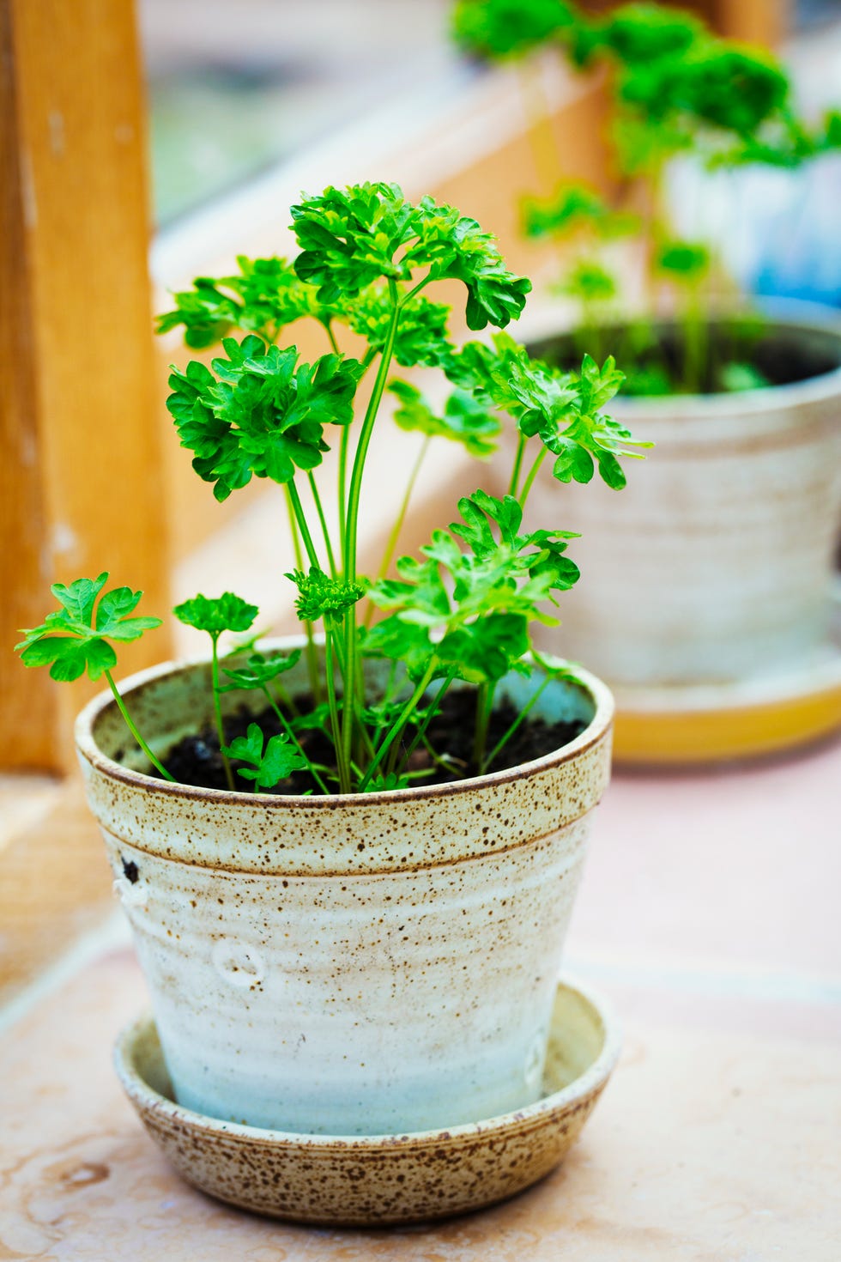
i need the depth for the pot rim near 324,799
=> Around 530 mm.
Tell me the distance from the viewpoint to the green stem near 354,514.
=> Depth: 555 mm.
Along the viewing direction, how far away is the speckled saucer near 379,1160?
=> Somewhere near 561 mm.
